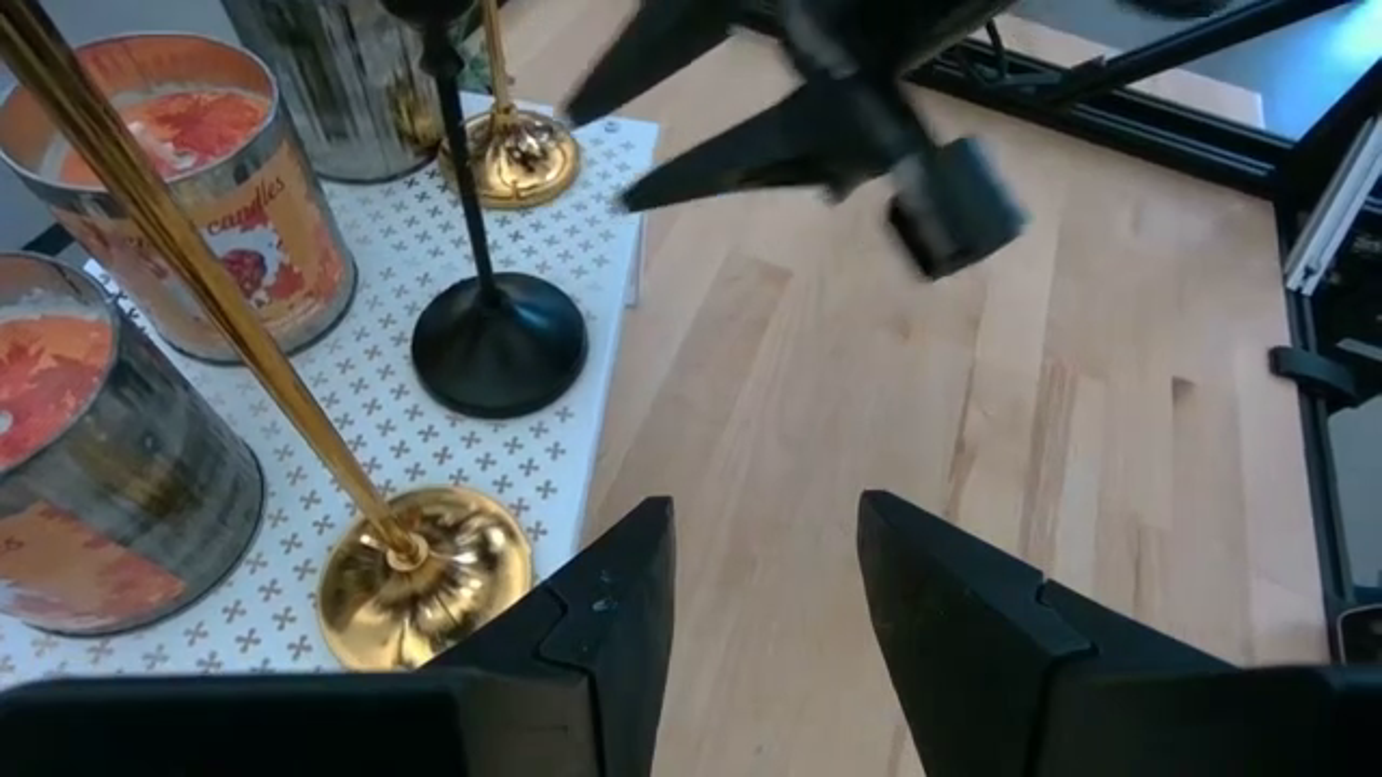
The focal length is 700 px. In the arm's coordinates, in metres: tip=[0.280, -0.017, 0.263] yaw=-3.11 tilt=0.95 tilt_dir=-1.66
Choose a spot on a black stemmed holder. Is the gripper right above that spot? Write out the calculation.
Black stemmed holder: pixel (497, 342)
Going straight down, the gripper lands at: (626, 750)
Error right in the image ≈ -0.066 m
Error up in the image ≈ 0.115 m
Image right, in the arm's axes = (cos(yaw), sin(yaw)) = (cos(-3.11), sin(-3.11)) = (-1.000, -0.032)
Image up, in the arm's axes = (-sin(yaw), cos(yaw)) = (0.032, -1.000)
Move = error right × image right + error up × image up = -0.066 × (-1.000, -0.032) + 0.115 × (0.032, -1.000) = (0.070, -0.113) m
Goal = tip + move = (0.280, -0.017) + (0.070, -0.113) = (0.350, -0.130) m
Distance to move = √(0.070² + (-0.113)²) = 0.133 m
Lined up (within 0.02 m)? 0.133 ≥ 0.02, so no
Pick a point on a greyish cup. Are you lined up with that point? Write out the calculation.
Greyish cup: pixel (344, 78)
Going straight down, the gripper lands at: (626, 750)
Error right in the image ≈ -0.141 m
Error up in the image ≈ 0.219 m
Image right, in the arm's axes = (cos(yaw), sin(yaw)) = (cos(-3.11), sin(-3.11)) = (-1.000, -0.032)
Image up, in the arm's axes = (-sin(yaw), cos(yaw)) = (0.032, -1.000)
Move = error right × image right + error up × image up = -0.141 × (-1.000, -0.032) + 0.219 × (0.032, -1.000) = (0.148, -0.214) m
Goal = tip + move = (0.280, -0.017) + (0.148, -0.214) = (0.428, -0.231) m
Distance to move = √(0.148² + (-0.214)²) = 0.260 m
Lined up (within 0.02 m)? 0.260 ≥ 0.02, so no
